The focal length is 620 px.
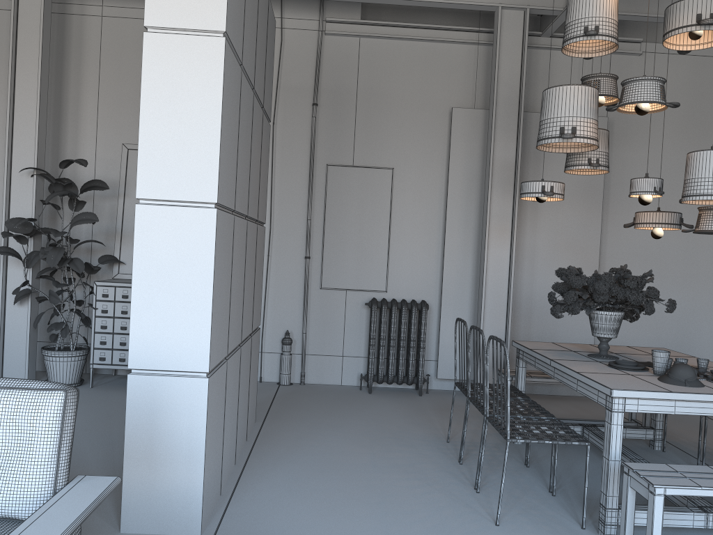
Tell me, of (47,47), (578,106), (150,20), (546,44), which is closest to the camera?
(150,20)

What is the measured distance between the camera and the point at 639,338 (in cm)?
674

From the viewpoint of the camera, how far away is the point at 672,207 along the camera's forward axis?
6722 millimetres

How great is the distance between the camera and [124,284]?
19.3 feet

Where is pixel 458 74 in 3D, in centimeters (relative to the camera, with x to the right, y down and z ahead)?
(109, -206, 662)

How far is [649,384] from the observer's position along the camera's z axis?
3.32m

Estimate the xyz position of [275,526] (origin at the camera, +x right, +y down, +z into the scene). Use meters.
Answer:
(-0.41, 1.32, 3.15)

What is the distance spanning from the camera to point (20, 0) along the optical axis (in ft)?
19.1

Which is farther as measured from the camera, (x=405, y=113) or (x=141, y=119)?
(x=405, y=113)

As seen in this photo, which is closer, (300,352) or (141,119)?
(141,119)

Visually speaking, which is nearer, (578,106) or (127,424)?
(127,424)

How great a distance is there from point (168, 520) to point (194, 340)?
2.90 ft

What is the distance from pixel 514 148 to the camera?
6.03m

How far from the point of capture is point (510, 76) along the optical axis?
6009 mm

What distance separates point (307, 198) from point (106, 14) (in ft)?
9.33

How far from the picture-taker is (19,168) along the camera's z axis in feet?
19.2

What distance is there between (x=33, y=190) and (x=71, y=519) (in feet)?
15.7

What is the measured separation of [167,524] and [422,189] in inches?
177

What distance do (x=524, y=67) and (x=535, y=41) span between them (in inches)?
34.7

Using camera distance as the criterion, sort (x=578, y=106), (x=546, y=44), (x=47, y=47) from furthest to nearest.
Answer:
(x=546, y=44) > (x=47, y=47) > (x=578, y=106)

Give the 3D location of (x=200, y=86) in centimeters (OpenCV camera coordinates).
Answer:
(-75, -87, 296)

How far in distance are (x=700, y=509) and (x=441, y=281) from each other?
12.1ft

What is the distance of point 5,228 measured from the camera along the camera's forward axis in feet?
19.1
